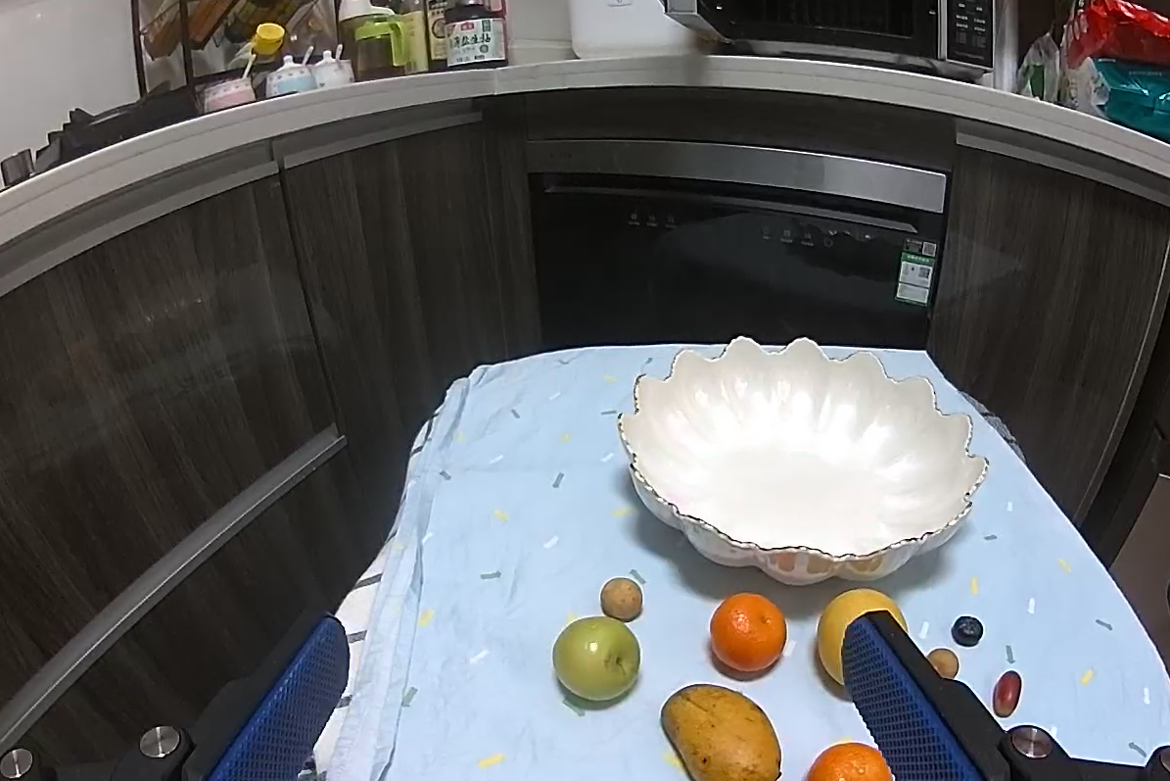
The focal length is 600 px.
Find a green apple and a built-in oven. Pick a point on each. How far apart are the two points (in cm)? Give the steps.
Green apple: pixel (593, 651), depth ≈ 30.7 cm
Built-in oven: pixel (659, 239), depth ≈ 79.9 cm
Gap in the image plane ≈ 40.4 cm
Depth gap = 79.9 − 30.7 = 49.2 cm
Distance = √(gap in the image plane² + depth gap²) = √(40.4² + 49.2²) = 63.7 cm
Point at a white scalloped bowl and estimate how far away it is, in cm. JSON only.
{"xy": [800, 464], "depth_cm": 48.9}
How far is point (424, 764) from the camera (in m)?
0.28
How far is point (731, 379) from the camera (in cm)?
53.5
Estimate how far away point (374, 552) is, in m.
0.79
